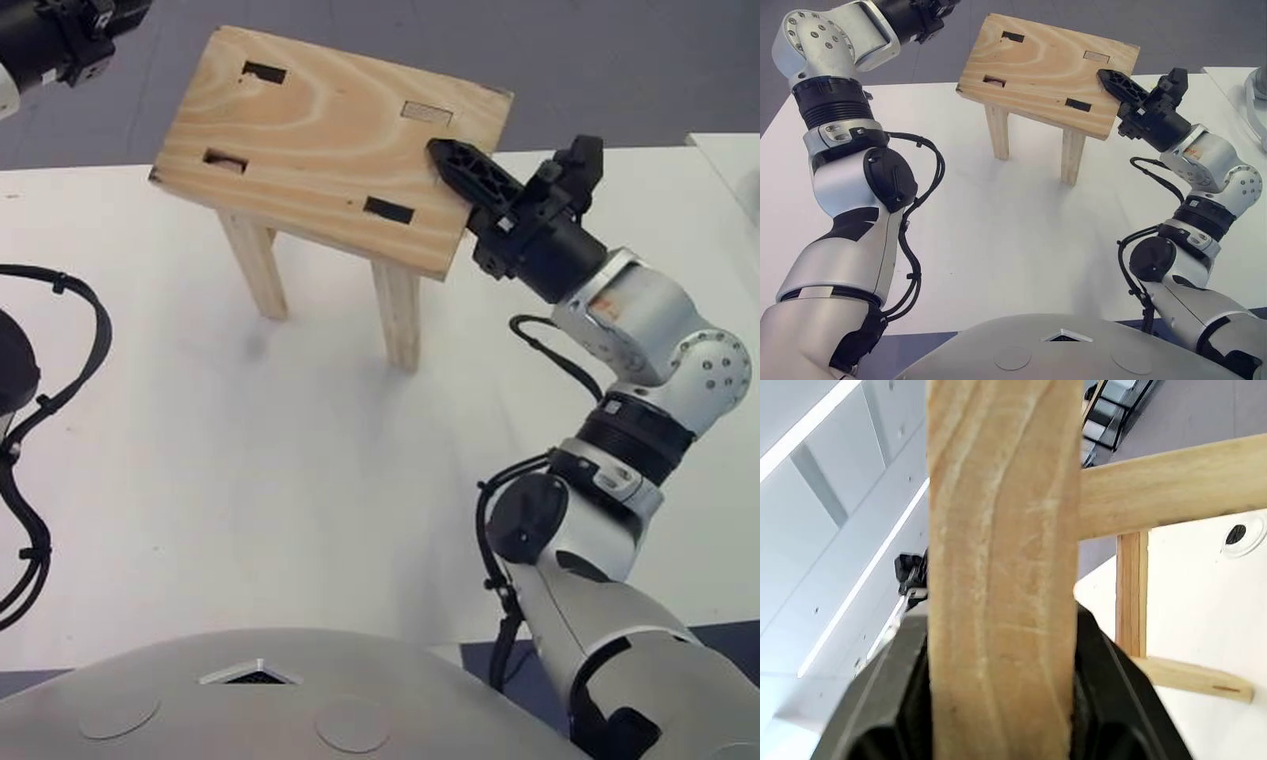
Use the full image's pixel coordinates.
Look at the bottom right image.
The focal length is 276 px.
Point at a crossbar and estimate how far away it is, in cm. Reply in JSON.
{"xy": [1187, 481], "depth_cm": 9.3}
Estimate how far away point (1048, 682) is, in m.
0.060
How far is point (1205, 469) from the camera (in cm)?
9.3
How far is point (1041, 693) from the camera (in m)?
0.060
